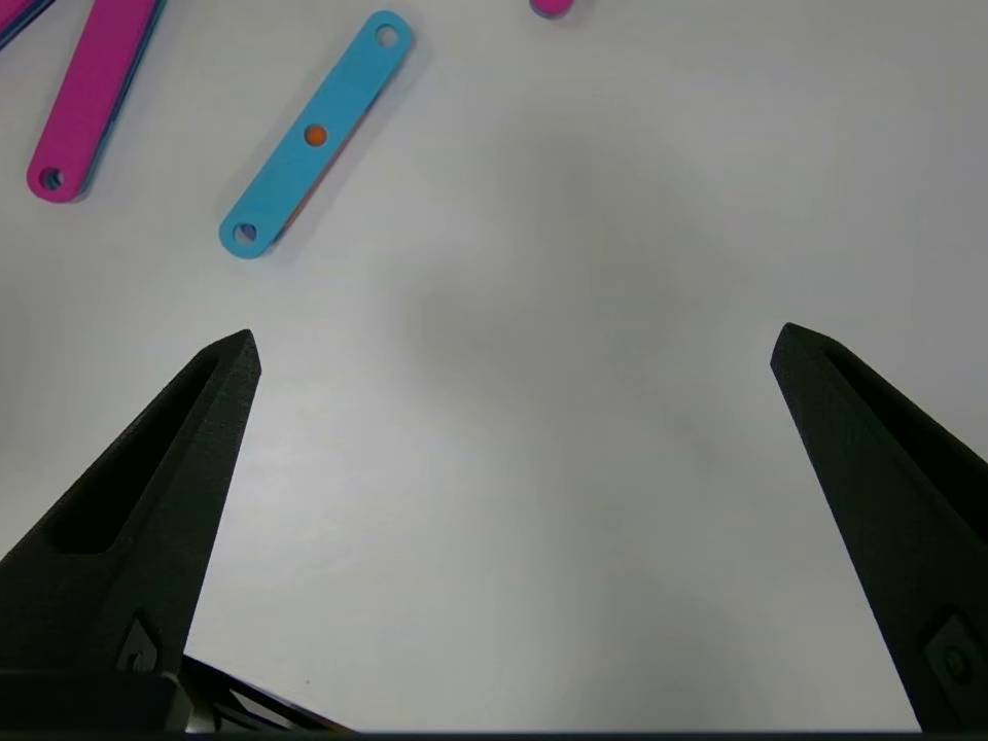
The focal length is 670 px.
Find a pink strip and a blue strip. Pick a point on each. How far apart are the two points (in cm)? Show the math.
Pink strip: pixel (114, 32), depth ≈ 26.5 cm
Blue strip: pixel (365, 68), depth ≈ 27.5 cm
Difference across the image ≈ 10.0 cm
Depth difference = 27.5 - 26.5 = 1.0 cm
Total distance = sqrt(difference across the image^2 + depth difference^2) = sqrt(10.0^2 + 1.0^2) = 10.0 cm
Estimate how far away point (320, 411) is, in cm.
29.3
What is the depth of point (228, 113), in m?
0.28
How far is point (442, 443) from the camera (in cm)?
29.8
